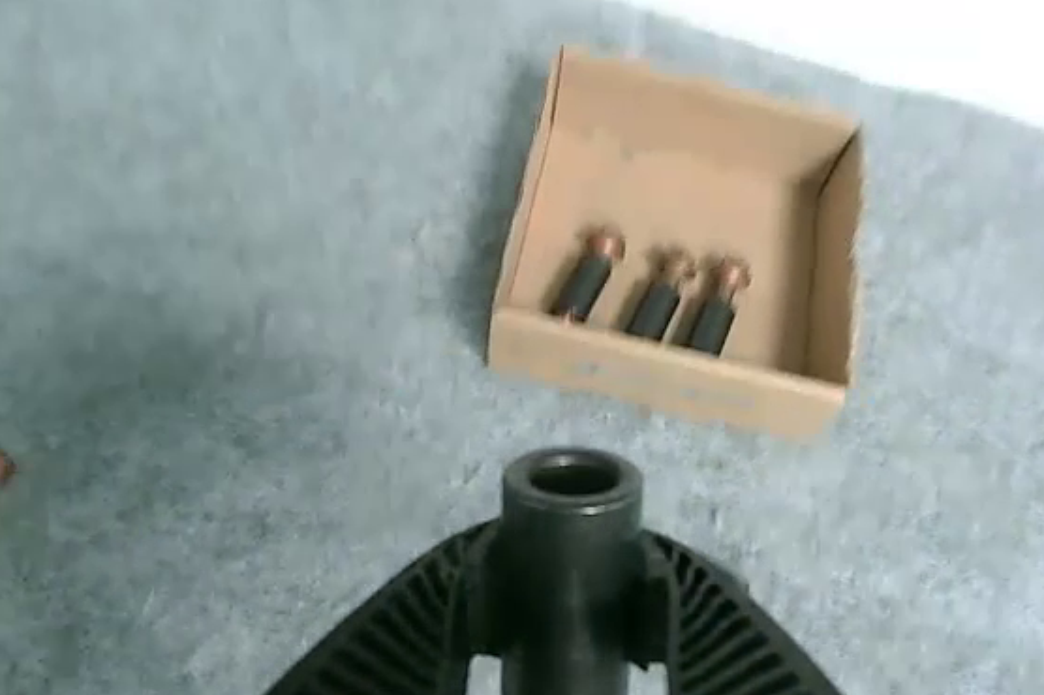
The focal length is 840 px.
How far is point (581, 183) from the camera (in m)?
0.434
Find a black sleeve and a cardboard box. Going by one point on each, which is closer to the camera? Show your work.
Black sleeve: pixel (569, 586), depth ≈ 10.6 cm
Cardboard box: pixel (817, 239), depth ≈ 43.9 cm
Compare the depths: 10.6 < 43.9
Closer to the camera: black sleeve
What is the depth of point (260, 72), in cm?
43.0
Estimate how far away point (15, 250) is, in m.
0.371
